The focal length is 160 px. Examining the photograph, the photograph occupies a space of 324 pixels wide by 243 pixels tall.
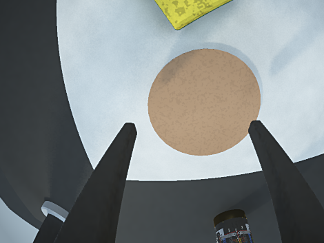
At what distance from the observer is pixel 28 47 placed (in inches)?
4.55

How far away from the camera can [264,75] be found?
4.21 inches

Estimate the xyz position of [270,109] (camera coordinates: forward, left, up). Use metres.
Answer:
(0.120, -0.097, 0.009)

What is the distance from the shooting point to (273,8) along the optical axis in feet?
0.262

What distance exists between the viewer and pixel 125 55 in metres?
0.113

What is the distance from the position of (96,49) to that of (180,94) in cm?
7.7

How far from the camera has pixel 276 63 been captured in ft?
0.330

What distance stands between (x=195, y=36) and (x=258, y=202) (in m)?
0.235

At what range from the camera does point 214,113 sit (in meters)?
0.123

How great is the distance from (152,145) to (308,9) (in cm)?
19.7

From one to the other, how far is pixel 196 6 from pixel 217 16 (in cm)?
3.1

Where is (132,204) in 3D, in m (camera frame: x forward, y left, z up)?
(0.201, 0.044, -0.117)

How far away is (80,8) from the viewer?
0.316 feet

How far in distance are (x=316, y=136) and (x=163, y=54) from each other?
0.653 ft

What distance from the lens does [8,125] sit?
0.172m

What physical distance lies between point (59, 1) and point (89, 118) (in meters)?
0.115

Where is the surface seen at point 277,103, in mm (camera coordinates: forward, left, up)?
(116, -104, 14)

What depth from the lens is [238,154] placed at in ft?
0.473
